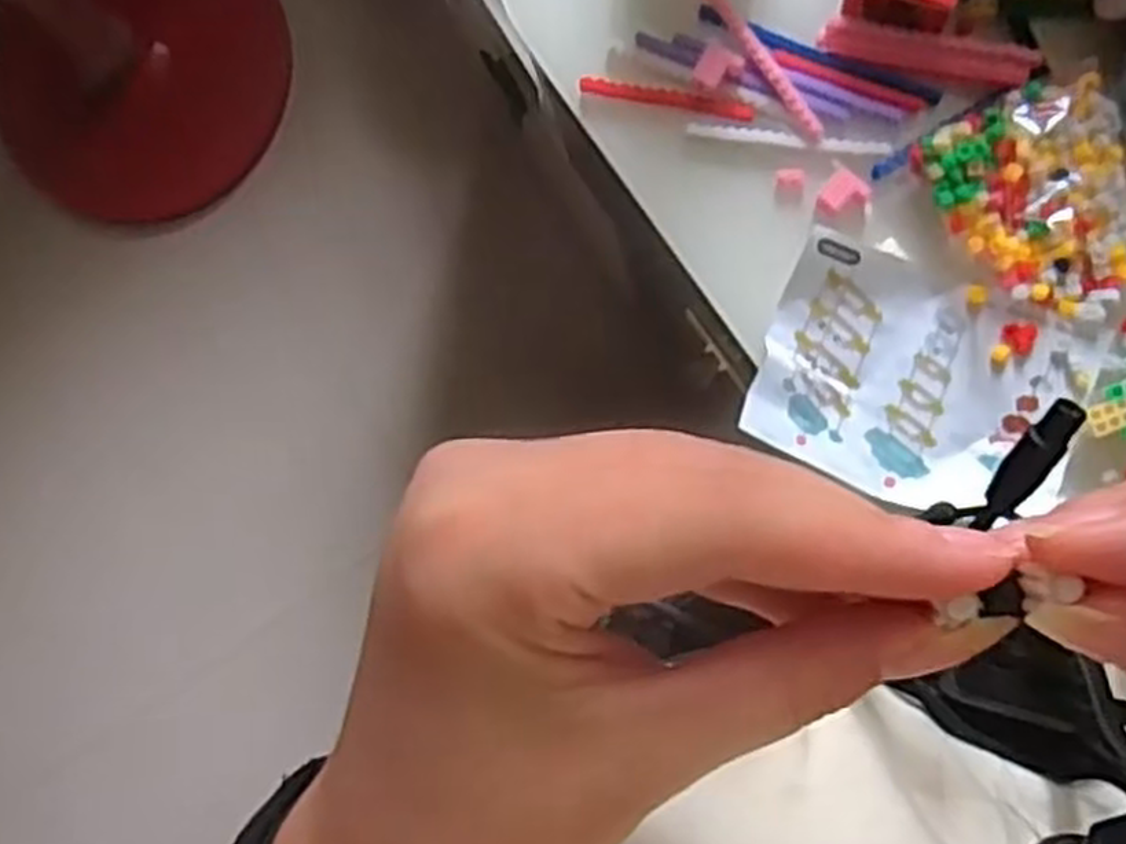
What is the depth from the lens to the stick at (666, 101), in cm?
56.1
